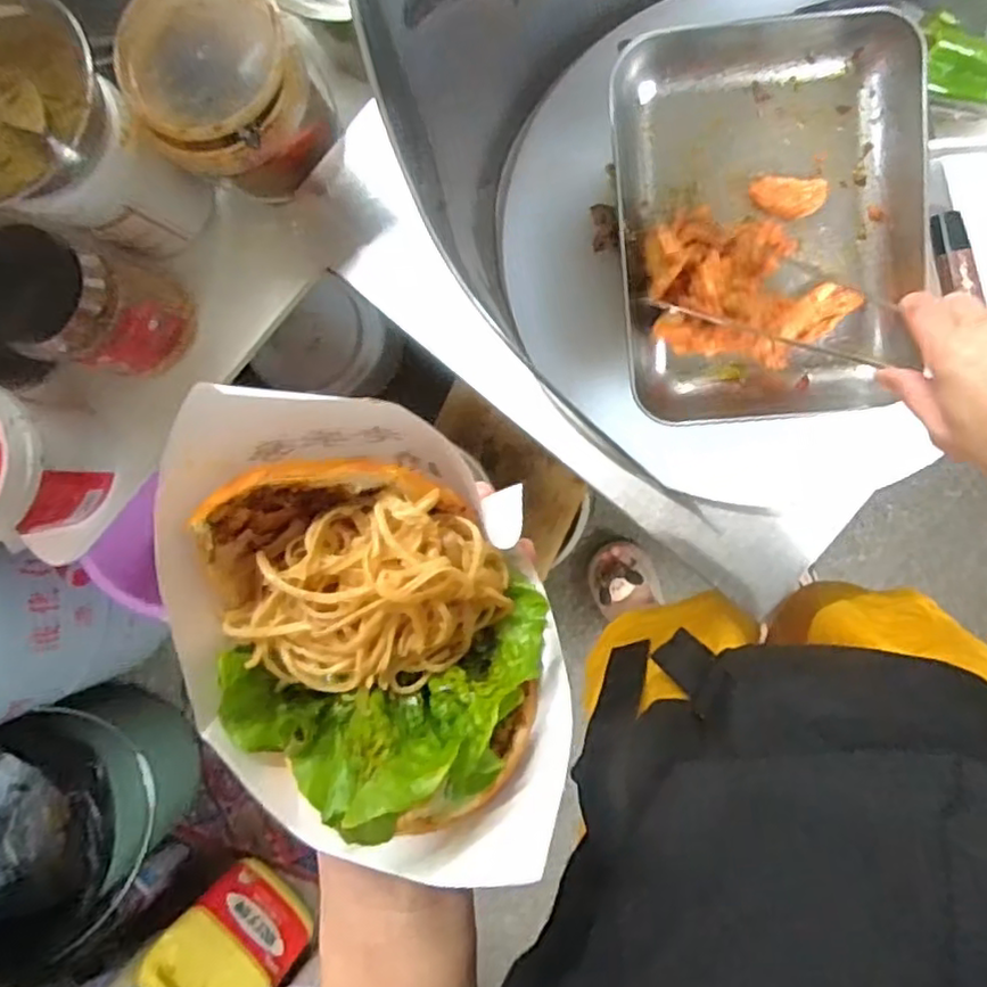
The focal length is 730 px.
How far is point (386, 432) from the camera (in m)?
0.204
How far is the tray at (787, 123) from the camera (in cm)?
49.5
